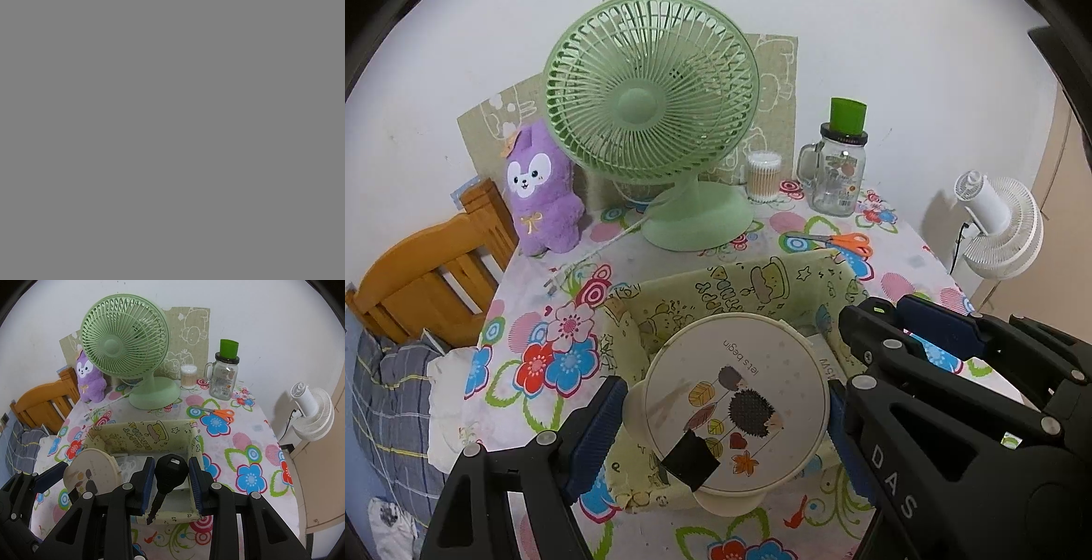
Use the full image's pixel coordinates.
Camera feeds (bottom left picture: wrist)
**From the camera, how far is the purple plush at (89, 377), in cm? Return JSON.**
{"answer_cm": 38}

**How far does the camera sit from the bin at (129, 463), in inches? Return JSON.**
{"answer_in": 10}

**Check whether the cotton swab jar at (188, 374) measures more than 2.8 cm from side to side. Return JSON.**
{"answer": true}

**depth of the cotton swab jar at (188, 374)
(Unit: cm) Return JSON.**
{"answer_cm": 40}

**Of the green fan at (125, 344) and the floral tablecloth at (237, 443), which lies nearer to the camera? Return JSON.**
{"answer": "green fan"}

